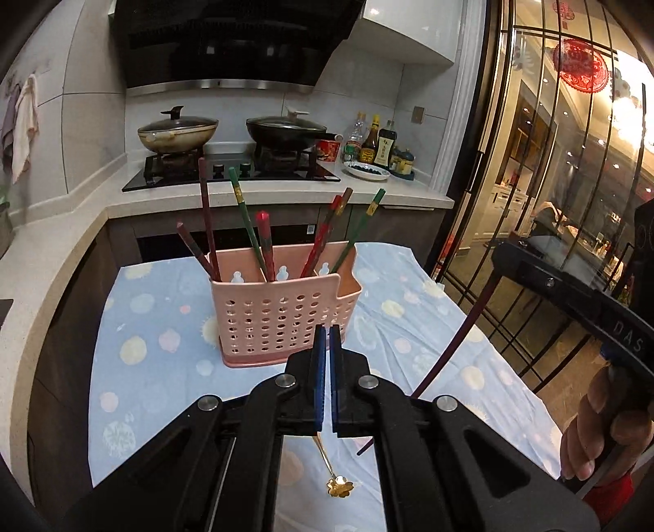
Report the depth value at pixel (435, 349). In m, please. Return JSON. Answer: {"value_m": 0.389}
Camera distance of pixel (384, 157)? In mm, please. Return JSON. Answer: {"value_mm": 1097}
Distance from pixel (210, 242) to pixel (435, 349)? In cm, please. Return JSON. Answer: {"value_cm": 38.2}
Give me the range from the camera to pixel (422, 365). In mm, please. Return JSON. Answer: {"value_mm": 358}
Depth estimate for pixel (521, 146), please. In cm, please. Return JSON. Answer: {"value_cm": 217.5}
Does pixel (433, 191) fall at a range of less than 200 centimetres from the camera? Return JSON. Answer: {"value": true}
